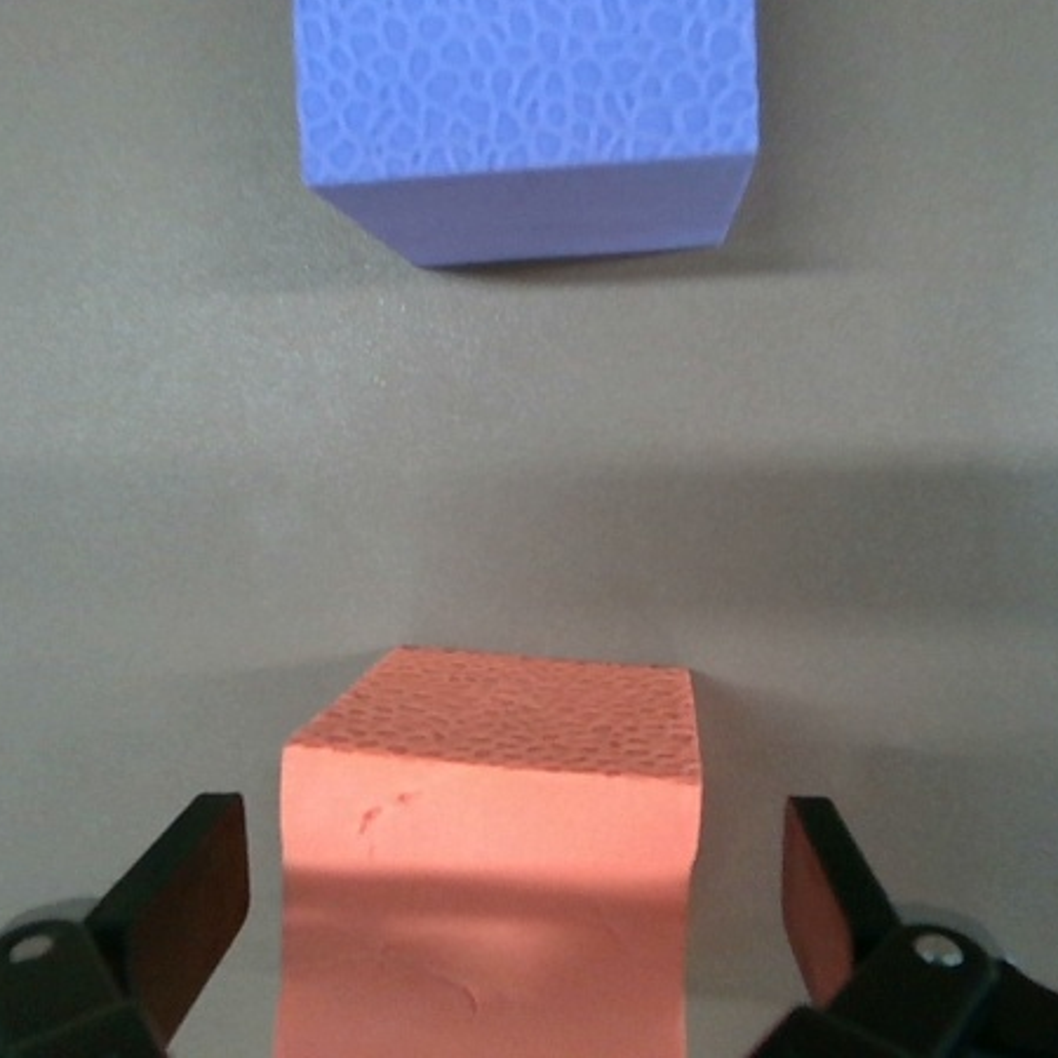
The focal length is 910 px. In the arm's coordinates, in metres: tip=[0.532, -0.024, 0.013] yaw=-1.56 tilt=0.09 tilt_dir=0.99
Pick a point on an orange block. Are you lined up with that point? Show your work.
Orange block: pixel (494, 868)
Going straight down, the gripper lands at: (514, 848)
Offset right in the picture: about 0.004 m
Offset up in the picture: about 0.015 m (measured parallel to the ground, though from here the point appears below the landing spot)
Picture right, in the arm's axes = (cos(yaw), sin(yaw)) = (cos(-1.56), sin(-1.56)) = (0.011, -1.000)
Picture up, in the arm's axes = (-sin(yaw), cos(yaw)) = (1.000, 0.011)
Move = offset right * picture right + offset up * picture up = 0.004 * (0.011, -1.000) + 0.015 * (1.000, 0.011) = (0.015, -0.004) m
Goal = tip + move = (0.532, -0.024) + (0.015, -0.004) = (0.547, -0.028) m
Distance to move = sqrt(0.015^2 + (-0.004)^2) = 0.016 m
Lined up (within 0.02 m)? 0.016 < 0.02, so yes
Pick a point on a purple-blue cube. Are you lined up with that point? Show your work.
Purple-blue cube: pixel (523, 83)
Going straight down, the gripper lands at: (514, 848)
Offset right in the picture: about 0.010 m
Offset up in the picture: about 0.118 m
Picture right, in the arm's axes = (cos(yaw), sin(yaw)) = (cos(-1.56), sin(-1.56)) = (0.011, -1.000)
Picture up, in the arm's axes = (-sin(yaw), cos(yaw)) = (1.000, 0.011)
Move = offset right * picture right + offset up * picture up = 0.010 * (0.011, -1.000) + 0.118 * (1.000, 0.011) = (0.118, -0.009) m
Goal = tip + move = (0.532, -0.024) + (0.118, -0.009) = (0.650, -0.033) m
Distance to move = sqrt(0.118^2 + (-0.009)^2) = 0.118 m
Lined up (within 0.02 m)? 0.118 >= 0.02, so no
